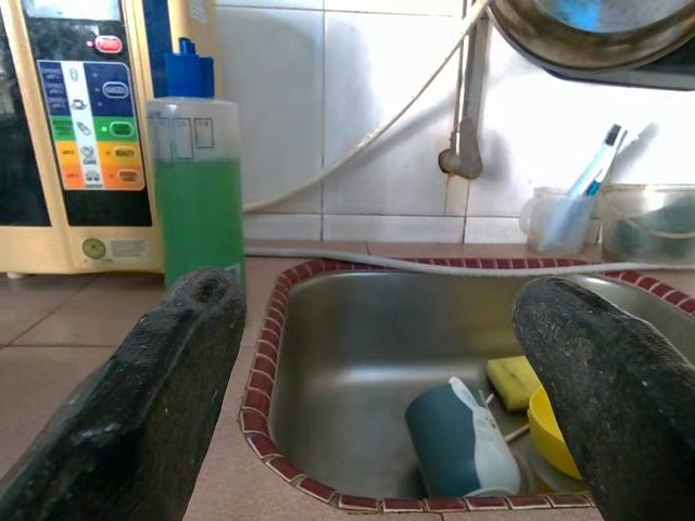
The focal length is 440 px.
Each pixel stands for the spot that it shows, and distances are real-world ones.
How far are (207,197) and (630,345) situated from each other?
270 millimetres

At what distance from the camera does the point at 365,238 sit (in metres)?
0.579

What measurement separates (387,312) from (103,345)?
297 millimetres

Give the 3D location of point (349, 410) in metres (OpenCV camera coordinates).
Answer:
(0.000, 0.169, 0.492)

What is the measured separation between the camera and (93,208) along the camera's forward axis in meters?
0.367

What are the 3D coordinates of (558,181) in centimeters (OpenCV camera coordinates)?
(27.6, -10.3, 57.3)

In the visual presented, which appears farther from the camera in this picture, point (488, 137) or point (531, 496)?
point (488, 137)

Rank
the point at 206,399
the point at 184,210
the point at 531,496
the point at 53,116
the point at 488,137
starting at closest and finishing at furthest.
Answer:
the point at 206,399, the point at 531,496, the point at 184,210, the point at 53,116, the point at 488,137

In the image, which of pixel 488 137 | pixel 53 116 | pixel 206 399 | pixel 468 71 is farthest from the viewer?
pixel 488 137

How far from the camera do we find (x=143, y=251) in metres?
0.383

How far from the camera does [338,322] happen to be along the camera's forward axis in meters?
0.502

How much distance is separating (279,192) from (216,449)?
1.219 ft

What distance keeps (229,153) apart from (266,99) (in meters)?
0.249

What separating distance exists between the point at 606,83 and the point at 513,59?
0.405 ft

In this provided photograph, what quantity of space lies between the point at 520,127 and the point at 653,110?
0.564 ft

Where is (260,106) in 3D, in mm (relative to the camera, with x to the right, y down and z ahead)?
(-105, -181, 517)

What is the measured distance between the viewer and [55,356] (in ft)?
1.000

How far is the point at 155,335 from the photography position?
70mm

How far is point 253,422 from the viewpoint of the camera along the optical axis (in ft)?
0.816

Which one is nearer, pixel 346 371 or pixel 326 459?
pixel 326 459

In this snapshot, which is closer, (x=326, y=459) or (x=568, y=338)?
(x=568, y=338)

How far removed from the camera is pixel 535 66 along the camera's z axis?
1.712ft

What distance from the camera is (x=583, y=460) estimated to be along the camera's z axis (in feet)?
0.253
